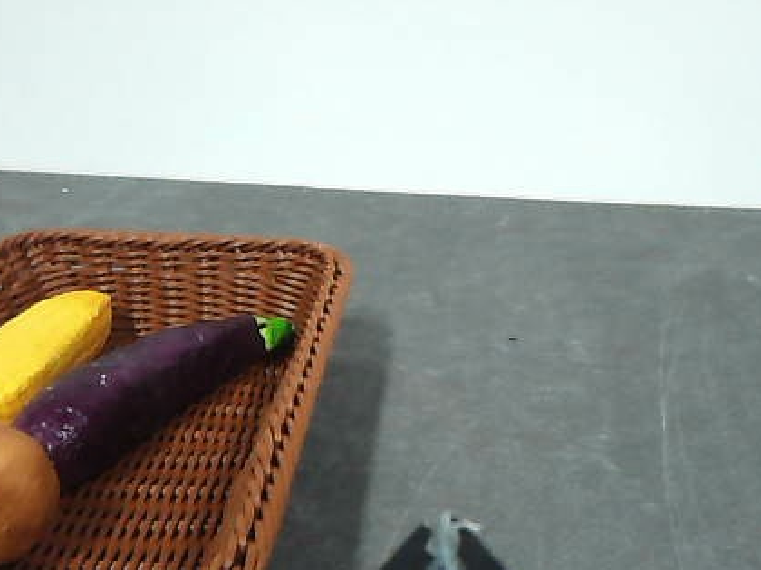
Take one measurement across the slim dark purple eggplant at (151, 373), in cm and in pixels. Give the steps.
True span ~ 3.9 cm
Endpoints: (131, 343), (179, 415)
Span in pixels = sqrt((179 - 131)**2 + (415 - 343)**2) = 87 px
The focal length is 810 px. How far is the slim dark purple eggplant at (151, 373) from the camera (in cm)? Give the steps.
Distance = focal length * true span / span in pixels = 810 * 3.9 / 87 = 36.3 cm
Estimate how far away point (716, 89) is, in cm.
68.0
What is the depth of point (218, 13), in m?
0.653
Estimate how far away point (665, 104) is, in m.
0.688
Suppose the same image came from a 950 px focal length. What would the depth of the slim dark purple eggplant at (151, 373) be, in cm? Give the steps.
Distance = focal length * true span / span in pixels = 950 * 3.9 / 87 = 42.6 cm
